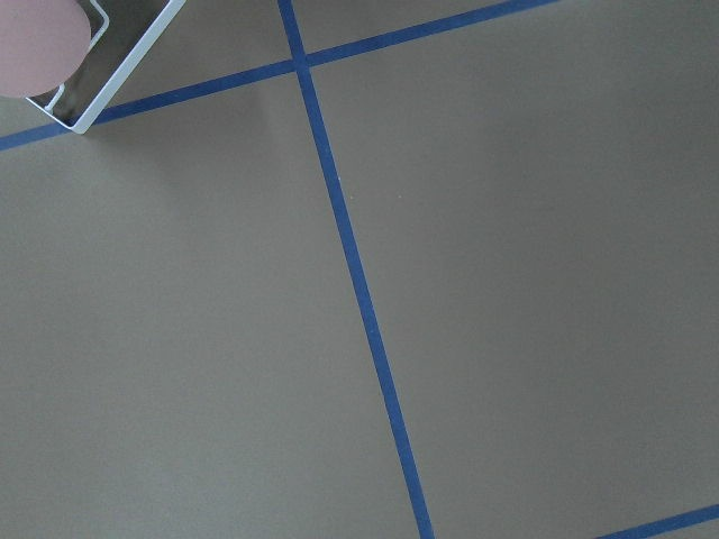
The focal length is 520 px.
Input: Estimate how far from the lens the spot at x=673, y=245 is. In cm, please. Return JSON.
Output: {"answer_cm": 38.8}
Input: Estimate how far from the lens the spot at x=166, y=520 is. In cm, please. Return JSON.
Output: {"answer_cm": 38.3}
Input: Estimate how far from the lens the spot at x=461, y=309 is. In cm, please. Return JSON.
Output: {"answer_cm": 38.7}
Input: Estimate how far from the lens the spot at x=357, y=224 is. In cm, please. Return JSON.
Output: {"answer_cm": 38.7}
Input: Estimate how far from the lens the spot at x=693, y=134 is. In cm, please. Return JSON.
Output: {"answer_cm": 38.9}
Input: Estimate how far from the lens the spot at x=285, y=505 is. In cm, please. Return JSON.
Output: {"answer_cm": 38.4}
